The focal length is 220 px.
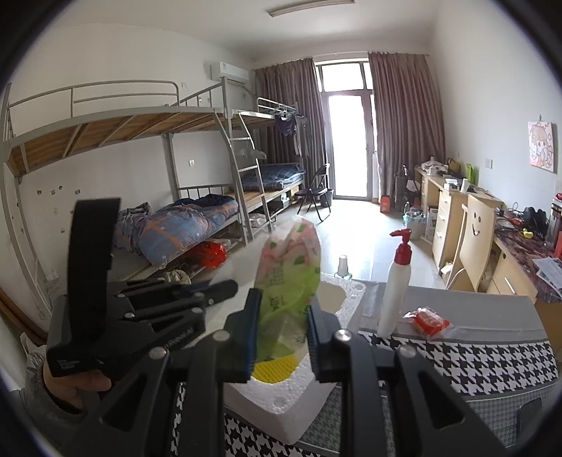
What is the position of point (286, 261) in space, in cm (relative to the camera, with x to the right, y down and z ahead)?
(0.2, 1.1, 11.2)

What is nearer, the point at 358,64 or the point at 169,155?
the point at 169,155

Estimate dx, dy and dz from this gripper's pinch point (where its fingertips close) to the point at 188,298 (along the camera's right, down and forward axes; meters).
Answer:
(-0.079, 0.013, 0.035)

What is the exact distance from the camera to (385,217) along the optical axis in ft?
9.50

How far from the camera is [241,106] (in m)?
3.34

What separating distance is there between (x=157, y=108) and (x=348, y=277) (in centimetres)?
156.4

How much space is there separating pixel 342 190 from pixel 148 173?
10.488 ft

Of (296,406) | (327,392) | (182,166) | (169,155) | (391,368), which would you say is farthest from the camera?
(182,166)

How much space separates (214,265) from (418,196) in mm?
2727

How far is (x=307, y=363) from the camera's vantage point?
0.510ft

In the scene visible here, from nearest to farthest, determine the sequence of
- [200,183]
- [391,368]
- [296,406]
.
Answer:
[391,368]
[296,406]
[200,183]

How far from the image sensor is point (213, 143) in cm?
291.7

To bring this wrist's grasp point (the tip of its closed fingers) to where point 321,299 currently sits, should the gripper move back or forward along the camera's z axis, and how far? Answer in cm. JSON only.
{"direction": "forward", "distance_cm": 13.3}

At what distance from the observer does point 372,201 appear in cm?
361.5

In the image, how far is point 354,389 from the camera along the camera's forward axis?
0.05 m

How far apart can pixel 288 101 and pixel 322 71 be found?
886 mm

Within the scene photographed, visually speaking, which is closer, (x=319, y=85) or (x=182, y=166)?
(x=182, y=166)

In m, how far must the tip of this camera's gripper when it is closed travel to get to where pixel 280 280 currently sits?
0.03

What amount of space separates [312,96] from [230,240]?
2850mm

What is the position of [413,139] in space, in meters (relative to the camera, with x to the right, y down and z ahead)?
(2.144, -1.631, 2.731)

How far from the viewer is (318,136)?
133.28 inches

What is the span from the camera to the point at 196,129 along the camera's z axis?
93.89 inches

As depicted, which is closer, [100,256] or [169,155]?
[100,256]

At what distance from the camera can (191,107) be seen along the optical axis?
1374mm

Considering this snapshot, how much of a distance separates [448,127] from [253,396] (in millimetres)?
3761

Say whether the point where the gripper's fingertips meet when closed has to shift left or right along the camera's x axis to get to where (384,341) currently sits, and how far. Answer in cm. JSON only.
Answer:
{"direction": "right", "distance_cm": 18.5}

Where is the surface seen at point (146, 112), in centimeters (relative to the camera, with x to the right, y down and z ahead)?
(-89.6, -84.6, 103.6)
